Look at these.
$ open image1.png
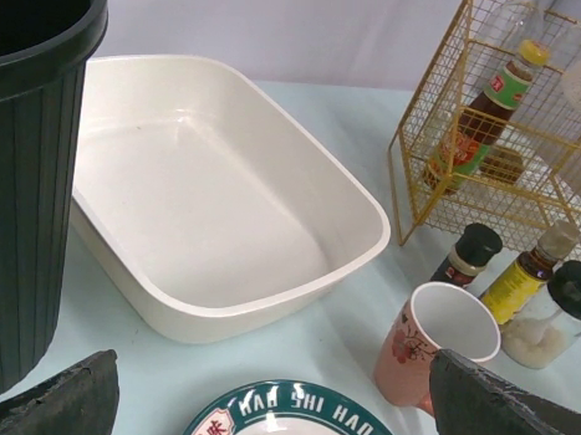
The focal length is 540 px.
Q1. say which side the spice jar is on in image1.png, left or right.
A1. Right.

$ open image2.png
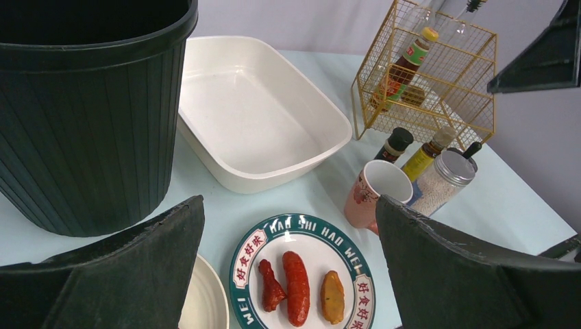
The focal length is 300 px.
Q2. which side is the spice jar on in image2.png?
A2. Right.

